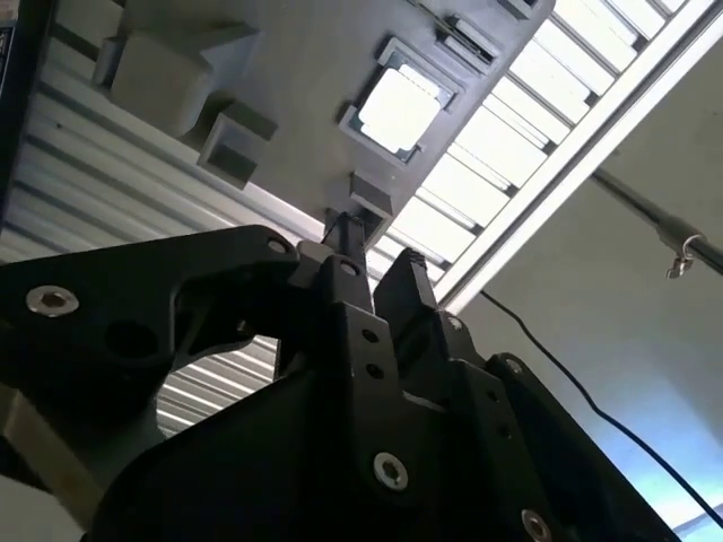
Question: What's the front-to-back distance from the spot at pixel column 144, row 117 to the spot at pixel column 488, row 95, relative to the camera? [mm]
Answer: about 131 mm

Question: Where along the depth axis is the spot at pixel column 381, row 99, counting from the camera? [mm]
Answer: about 282 mm

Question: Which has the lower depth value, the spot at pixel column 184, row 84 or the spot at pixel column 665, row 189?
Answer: the spot at pixel column 184, row 84

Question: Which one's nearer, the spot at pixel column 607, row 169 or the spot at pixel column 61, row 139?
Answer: the spot at pixel column 61, row 139

